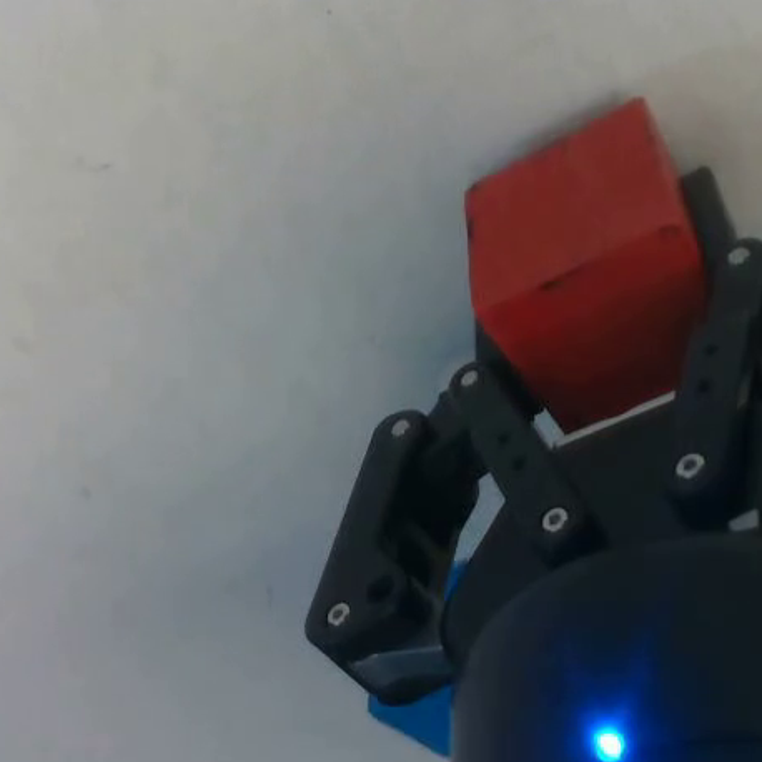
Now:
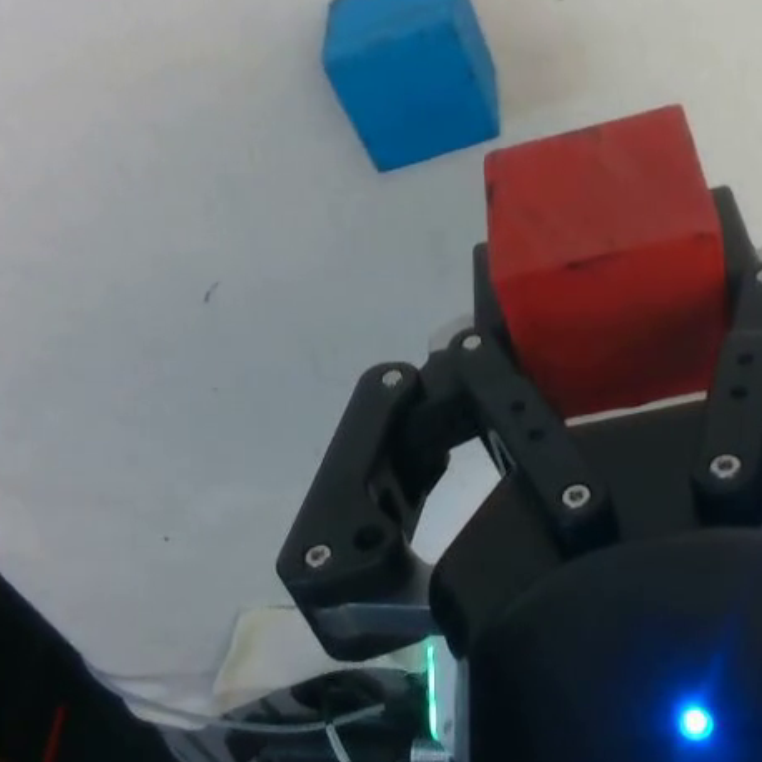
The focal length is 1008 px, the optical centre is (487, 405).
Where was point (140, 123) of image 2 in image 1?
[243, 710]
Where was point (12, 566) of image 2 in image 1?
out of view
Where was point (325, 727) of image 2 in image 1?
out of view
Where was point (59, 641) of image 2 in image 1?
out of view
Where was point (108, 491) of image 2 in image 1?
out of view
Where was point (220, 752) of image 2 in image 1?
out of view
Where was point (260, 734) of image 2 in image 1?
out of view
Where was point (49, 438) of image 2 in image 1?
out of view
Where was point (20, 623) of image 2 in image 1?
out of view
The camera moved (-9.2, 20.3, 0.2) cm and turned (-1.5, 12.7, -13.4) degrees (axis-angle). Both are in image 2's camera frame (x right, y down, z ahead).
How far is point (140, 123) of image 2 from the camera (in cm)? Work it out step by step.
Match in image 1: (243, 710)
Lens distortion: small
With the camera's turn undone = (243, 710) rotated by (1.5, -12.7, 13.4) degrees = (-76, 610)
Shift in y = 610 - 123 = 487 px
Pixels from centre = 610 - 405 = 205 px
Depth = (focal length * move down - pixels from centre * move ahead) / shift = (1008 * 20.3 - 205 * 0.2) / 487 = (20462.4 - 41) / 487 = 20421.4 / 487 = 41.9 cm
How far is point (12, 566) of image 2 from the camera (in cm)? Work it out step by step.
Match in image 1: out of view, so can't triangulate
Depth ≈ 65.8 cm
